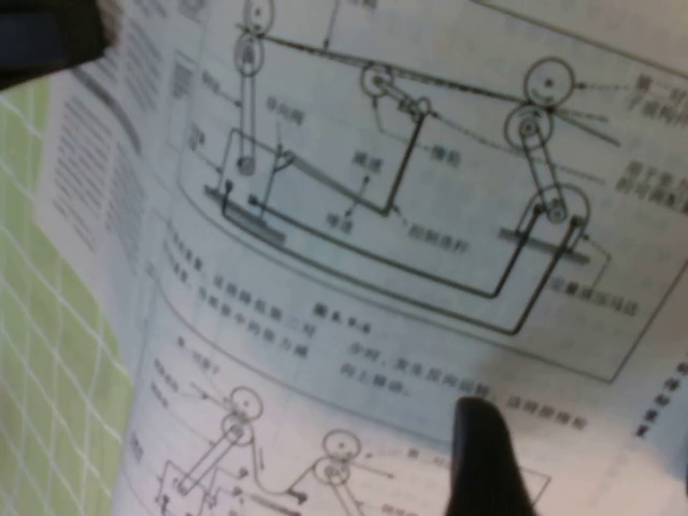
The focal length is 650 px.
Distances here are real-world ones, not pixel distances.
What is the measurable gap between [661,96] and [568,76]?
0.016 meters

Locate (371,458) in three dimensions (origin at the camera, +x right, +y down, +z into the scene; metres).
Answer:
(0.007, 0.044, 0.155)

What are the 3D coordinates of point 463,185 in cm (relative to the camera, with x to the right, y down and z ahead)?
(2.4, -1.7, 12.8)

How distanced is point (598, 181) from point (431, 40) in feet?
0.133

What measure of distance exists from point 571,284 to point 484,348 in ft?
0.073

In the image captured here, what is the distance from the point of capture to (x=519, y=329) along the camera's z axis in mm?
133

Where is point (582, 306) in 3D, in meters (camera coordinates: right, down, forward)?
(0.047, 0.007, 0.128)

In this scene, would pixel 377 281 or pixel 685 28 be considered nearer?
pixel 685 28

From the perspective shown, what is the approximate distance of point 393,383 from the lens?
14.6 centimetres

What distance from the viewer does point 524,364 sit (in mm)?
136

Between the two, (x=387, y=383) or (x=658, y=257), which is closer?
(x=658, y=257)

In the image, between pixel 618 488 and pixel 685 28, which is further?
pixel 618 488

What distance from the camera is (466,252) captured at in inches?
5.19

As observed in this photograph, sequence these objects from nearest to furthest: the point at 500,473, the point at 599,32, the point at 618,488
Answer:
the point at 500,473 → the point at 599,32 → the point at 618,488

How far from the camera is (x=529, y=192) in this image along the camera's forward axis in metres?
0.124

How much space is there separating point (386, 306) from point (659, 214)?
56 mm

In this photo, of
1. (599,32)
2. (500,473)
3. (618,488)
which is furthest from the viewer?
(618,488)

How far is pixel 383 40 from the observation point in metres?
0.127

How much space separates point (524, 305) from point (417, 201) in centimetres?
3.0

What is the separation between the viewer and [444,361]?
5.54 inches

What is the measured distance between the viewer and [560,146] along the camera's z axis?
0.120 m

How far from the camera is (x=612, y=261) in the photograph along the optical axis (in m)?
0.123
